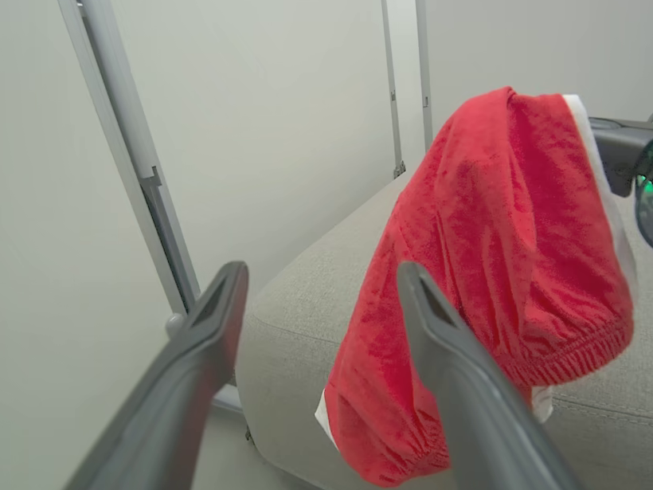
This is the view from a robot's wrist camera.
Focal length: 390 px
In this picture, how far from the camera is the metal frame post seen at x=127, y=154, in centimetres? around 62.3 cm
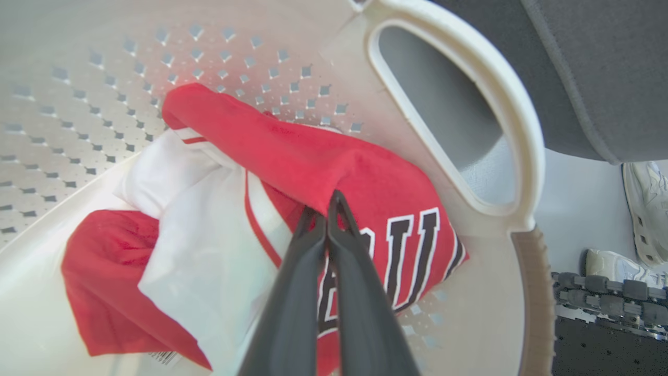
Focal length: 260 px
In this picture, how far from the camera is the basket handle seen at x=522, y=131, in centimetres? around 8.1 cm
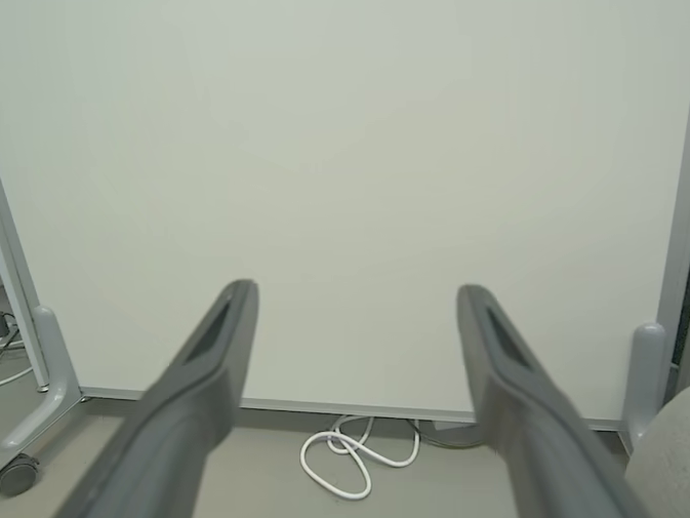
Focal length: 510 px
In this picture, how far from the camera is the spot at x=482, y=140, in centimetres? around 61.5 cm
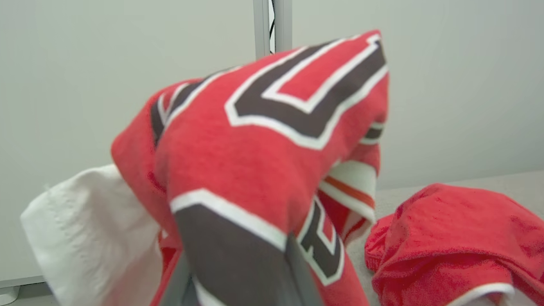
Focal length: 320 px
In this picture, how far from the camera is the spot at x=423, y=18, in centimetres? around 70.4 cm
